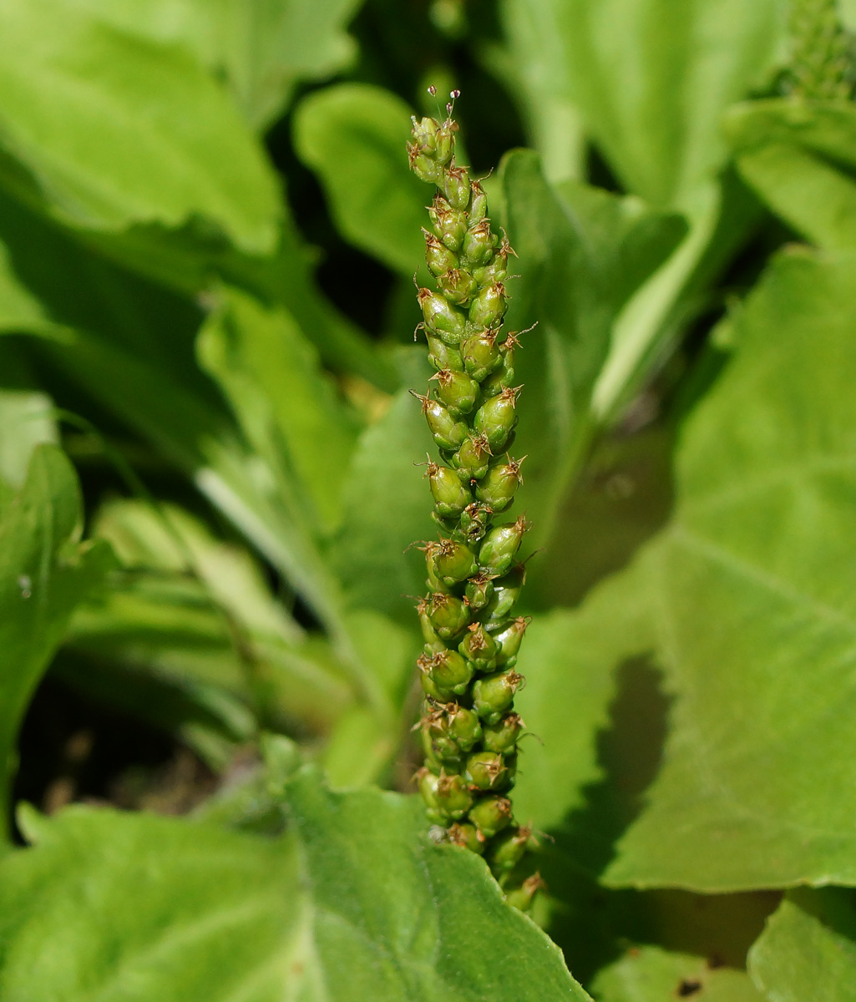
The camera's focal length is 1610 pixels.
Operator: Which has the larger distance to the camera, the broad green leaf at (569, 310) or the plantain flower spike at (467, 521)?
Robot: broad green leaf
